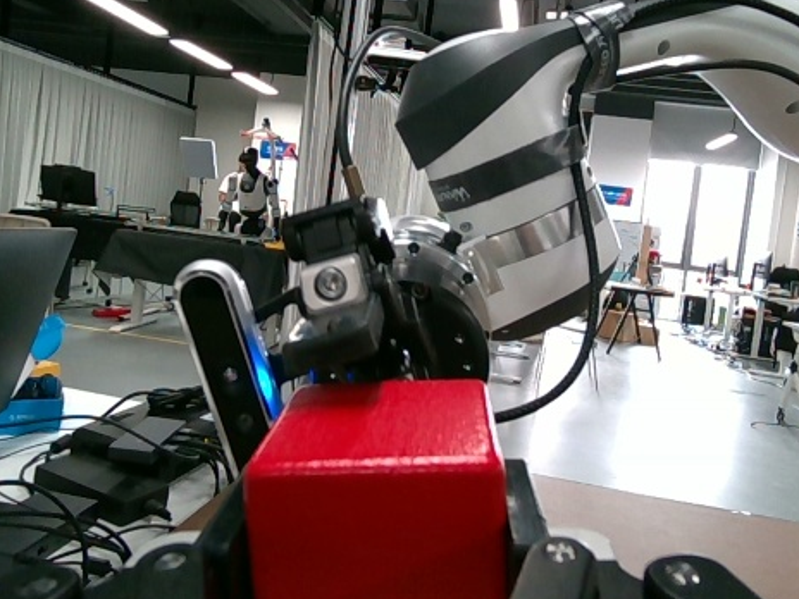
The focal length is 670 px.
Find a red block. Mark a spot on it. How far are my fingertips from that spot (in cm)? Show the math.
Where the fingertips would meet: at (387, 495), depth ≈ 16.4 cm
Red block: at (376, 498), depth ≈ 12.3 cm
Ahead = object depth - fingertip depth = 12.3 - 16.4 = -4.1 cm
Right of the fingertips ≈ 0.1 cm
Down from the fingertips ≈ -1.5 cm
Distance = √(ahead² + right² + down²) = √((-4.1)² + 0.1² + (-1.5)²) = 4.4 cm
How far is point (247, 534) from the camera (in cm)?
13.7
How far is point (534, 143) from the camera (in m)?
0.36
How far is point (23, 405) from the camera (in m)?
1.19
